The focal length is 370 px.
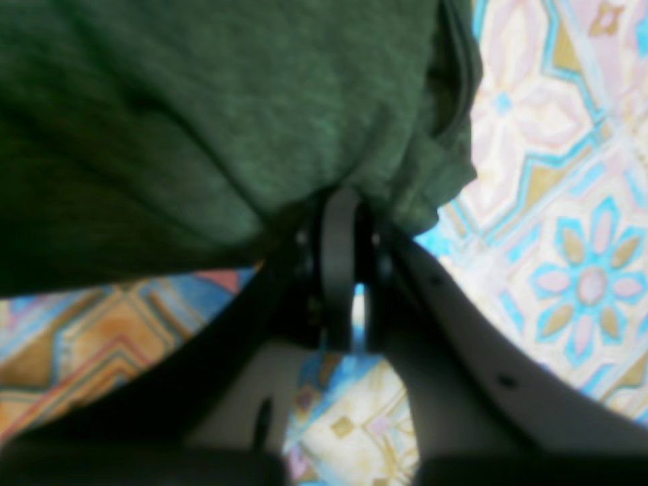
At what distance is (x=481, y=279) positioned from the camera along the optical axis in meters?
0.147

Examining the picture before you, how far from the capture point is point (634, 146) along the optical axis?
0.154 meters

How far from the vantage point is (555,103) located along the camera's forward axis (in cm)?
14.4

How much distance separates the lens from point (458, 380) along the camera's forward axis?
5.9 centimetres

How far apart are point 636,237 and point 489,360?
157 mm

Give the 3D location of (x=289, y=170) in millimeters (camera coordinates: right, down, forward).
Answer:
(-10, -22, 113)

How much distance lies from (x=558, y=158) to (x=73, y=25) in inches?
6.70

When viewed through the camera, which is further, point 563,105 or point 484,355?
point 563,105

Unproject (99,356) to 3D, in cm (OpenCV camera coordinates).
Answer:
(-7.0, 3.6, 12.1)

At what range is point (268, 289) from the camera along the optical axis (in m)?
0.080

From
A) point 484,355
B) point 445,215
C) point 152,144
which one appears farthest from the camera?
point 445,215

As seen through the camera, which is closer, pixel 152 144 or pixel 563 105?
pixel 152 144

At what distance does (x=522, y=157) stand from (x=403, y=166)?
0.061m

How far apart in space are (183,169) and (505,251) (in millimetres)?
124

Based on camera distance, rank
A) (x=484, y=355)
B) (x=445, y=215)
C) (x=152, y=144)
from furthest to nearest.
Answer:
(x=445, y=215) → (x=152, y=144) → (x=484, y=355)

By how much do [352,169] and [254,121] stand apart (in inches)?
1.26

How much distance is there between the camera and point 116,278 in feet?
0.368

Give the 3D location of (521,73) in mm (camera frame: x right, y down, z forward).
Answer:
(77, -67, 139)

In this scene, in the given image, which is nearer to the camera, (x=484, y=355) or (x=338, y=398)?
(x=484, y=355)

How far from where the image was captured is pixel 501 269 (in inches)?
5.85

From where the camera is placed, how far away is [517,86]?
0.458 ft

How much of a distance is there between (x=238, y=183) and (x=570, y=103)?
5.40 inches

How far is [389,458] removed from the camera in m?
0.153
